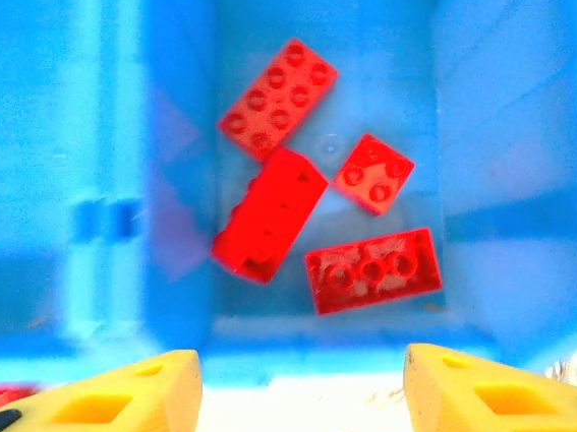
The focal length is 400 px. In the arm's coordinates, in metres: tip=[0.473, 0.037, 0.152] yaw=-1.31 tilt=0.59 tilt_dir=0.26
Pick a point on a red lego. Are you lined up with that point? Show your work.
Red lego: pixel (297, 78)
Where the gripper would land: (300, 315)
Gap right in the image ≈ 0.001 m
Gap up in the image ≈ 0.124 m
Image right, in the arm's axes = (cos(yaw), sin(yaw)) = (cos(-1.31), sin(-1.31)) = (0.258, -0.966)
Image up, in the arm's axes = (-sin(yaw), cos(yaw)) = (0.966, 0.258)
Move = gap right × image right + gap up × image up = 0.001 × (0.258, -0.966) + 0.124 × (0.966, 0.258) = (0.120, 0.031) m
Target = tip + move = (0.473, 0.037) + (0.120, 0.031) = (0.593, 0.068) m
Length of the move = √(0.120² + 0.031²) = 0.124 m
Lined up (within 0.02 m)? 0.124 ≥ 0.02, so no
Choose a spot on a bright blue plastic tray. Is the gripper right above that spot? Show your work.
Bright blue plastic tray: pixel (107, 177)
Where the gripper would land: (300, 315)
Gap right in the image ≈ -0.054 m
Gap up in the image ≈ 0.050 m
Image right, in the arm's axes = (cos(yaw), sin(yaw)) = (cos(-1.31), sin(-1.31)) = (0.258, -0.966)
Image up, in the arm's axes = (-sin(yaw), cos(yaw)) = (0.966, 0.258)
Move = gap right × image right + gap up × image up = -0.054 × (0.258, -0.966) + 0.050 × (0.966, 0.258) = (0.034, 0.065) m
Target = tip + move = (0.473, 0.037) + (0.034, 0.065) = (0.507, 0.102) m
Length of the move = √(0.034² + 0.065²) = 0.073 m
Lined up (within 0.02 m)? 0.073 ≥ 0.02, so no
